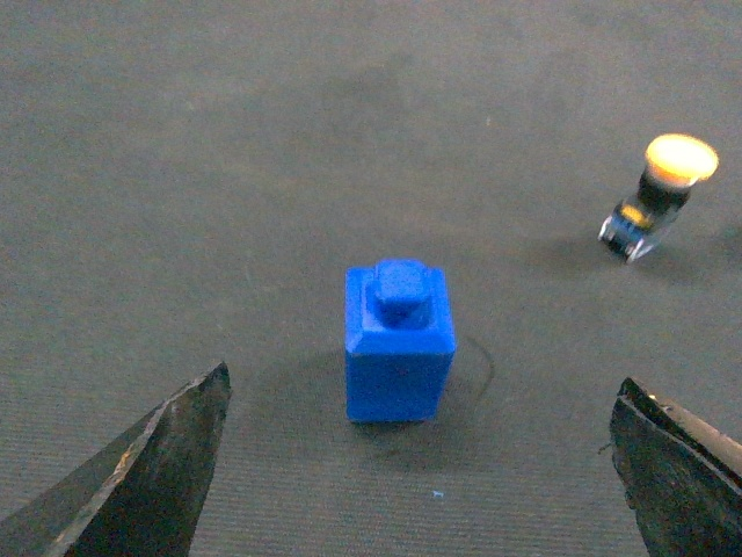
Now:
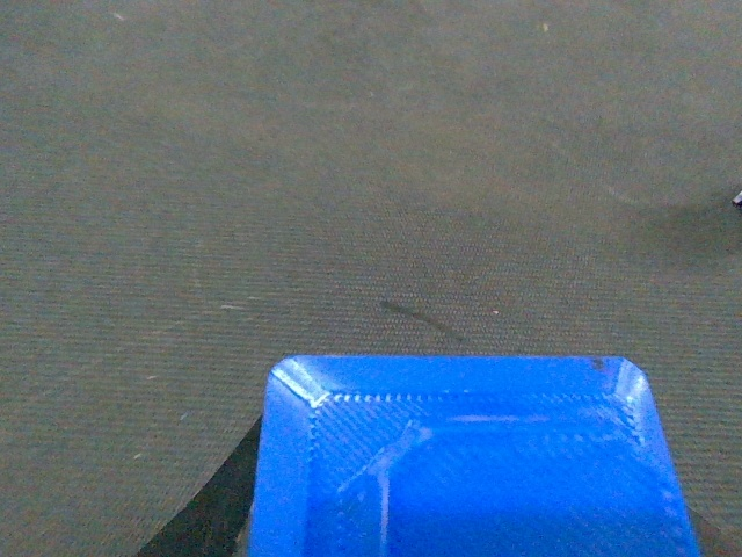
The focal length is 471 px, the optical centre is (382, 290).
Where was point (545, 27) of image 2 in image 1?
[488, 120]
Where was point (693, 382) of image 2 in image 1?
[553, 339]
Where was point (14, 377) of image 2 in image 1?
[141, 324]
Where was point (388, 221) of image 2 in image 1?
[371, 243]
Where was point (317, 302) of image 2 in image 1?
[323, 288]
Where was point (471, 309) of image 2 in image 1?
hidden
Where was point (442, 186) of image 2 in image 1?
[407, 223]
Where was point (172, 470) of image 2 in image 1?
[236, 375]
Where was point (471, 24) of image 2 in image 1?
[435, 117]
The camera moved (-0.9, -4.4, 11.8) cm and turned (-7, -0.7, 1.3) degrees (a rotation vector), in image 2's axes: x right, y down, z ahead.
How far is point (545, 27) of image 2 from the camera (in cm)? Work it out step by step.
In image 1: (488, 120)
Lens distortion: small
Without the rotation = (488, 120) rotated by (7, 0.7, -1.3) degrees = (495, 48)
Parallax in x = 495 − 545 = -50 px
Pixels from centre = 495 − 382 = 113 px
Depth = (focal length × move right − pixels from centre × move ahead) / parallax = (471 × (-0.9) − 113 × 11.8) / (-50) = (-423.9 − 1333.4) / (-50) = -1757.3 / (-50) = 35.1 cm
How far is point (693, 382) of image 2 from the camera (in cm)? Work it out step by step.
In image 1: (553, 339)
Lens distortion: small
Without the rotation = (553, 339) rotated by (7, 0.7, -1.3) degrees = (559, 277)
Parallax in x = 559 − 693 = -134 px
Pixels from centre = 559 − 382 = 177 px
Depth = (focal length × move right − pixels from centre × move ahead) / parallax = (471 × (-0.9) − 177 × 11.8) / (-134) = (-423.9 − 2088.6) / (-134) = -2512.5 / (-134) = 18.8 cm
